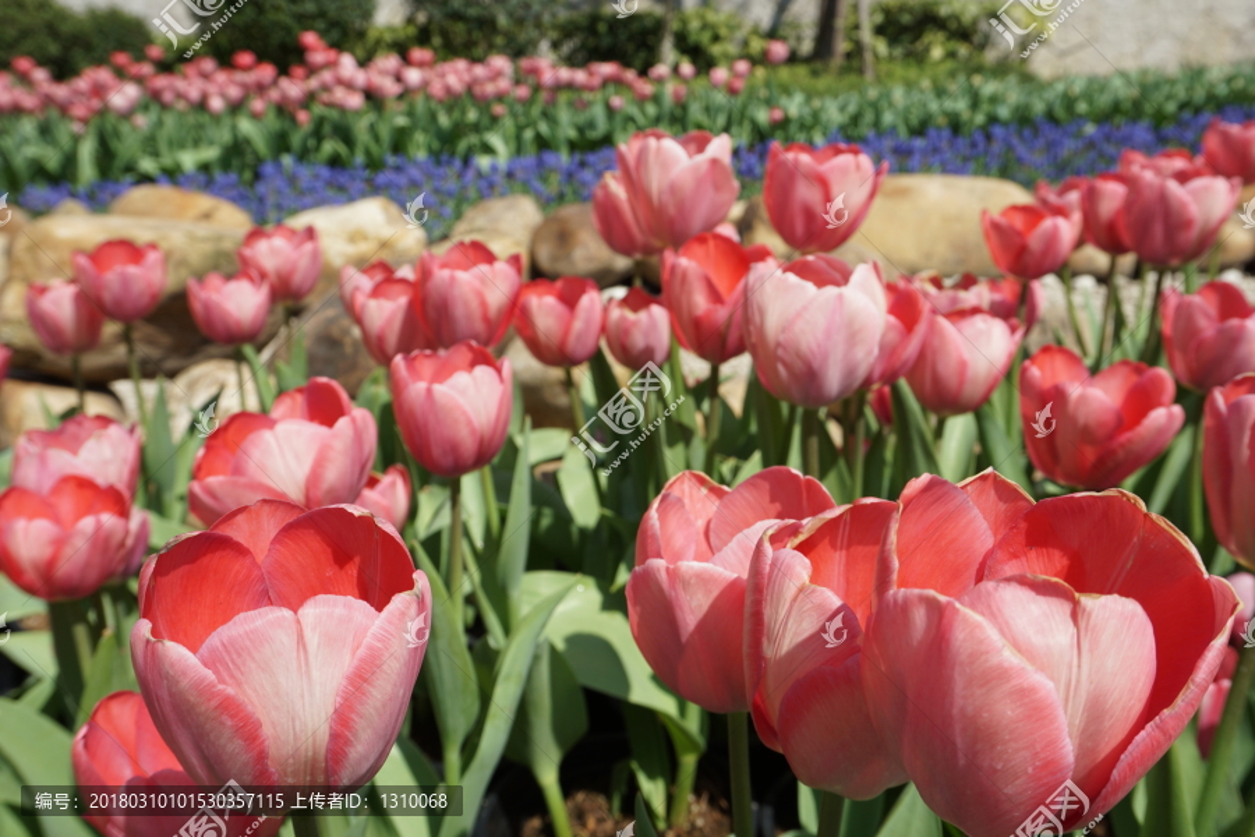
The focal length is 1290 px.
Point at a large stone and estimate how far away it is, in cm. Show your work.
Pixel: (180, 205)
Opposite edges: (115, 198), (251, 216)
Size in the image = √((251 - 115)² + (216 - 198)²) = 137 px
Real size ≈ 32.7 cm
Distance from the camera = focal length · real size / size in the image = 1290 · 32.7 / 137 = 307.9 cm
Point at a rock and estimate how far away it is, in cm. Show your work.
Pixel: (359, 239)
Opposite edges: (285, 223), (421, 228)
Size in the image = √((421 - 285)² + (228 - 223)²) = 136 px
Real size ≈ 29.3 cm
Distance from the camera = focal length · real size / size in the image = 1290 · 29.3 / 136 = 277.9 cm
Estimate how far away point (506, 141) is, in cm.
370.7
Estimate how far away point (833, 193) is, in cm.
135.0
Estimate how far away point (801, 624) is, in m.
0.87
